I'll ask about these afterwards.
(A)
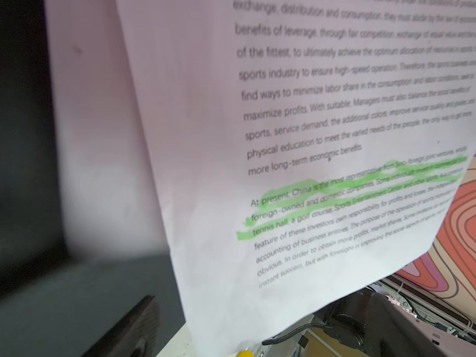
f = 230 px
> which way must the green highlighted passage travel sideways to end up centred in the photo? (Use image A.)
Left.
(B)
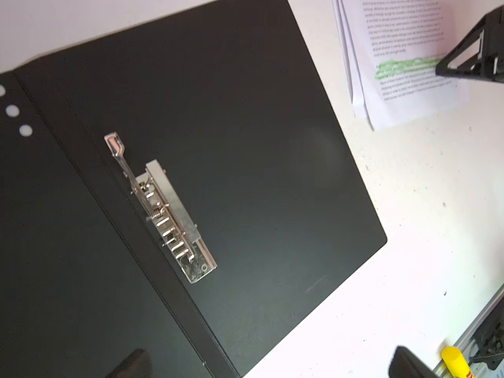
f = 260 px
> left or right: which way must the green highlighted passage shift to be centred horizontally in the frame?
Left.
